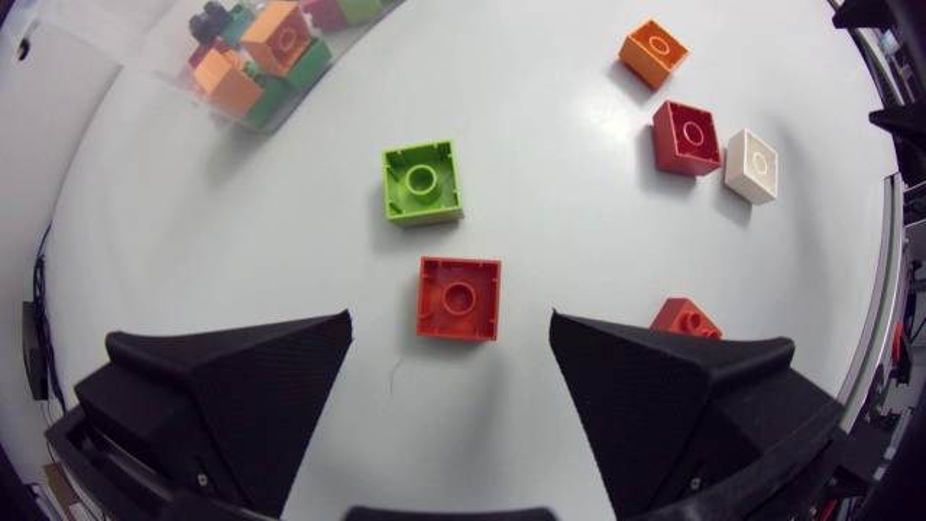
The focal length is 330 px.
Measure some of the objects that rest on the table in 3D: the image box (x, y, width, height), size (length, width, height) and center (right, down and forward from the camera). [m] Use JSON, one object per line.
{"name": "red toy block", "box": [653, 101, 68, 74], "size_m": [0.040, 0.038, 0.024], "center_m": [0.118, -0.059, 0.135]}
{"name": "red toy block", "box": [417, 258, 84, 82], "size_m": [0.033, 0.032, 0.021], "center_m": [-0.001, 0.016, 0.139]}

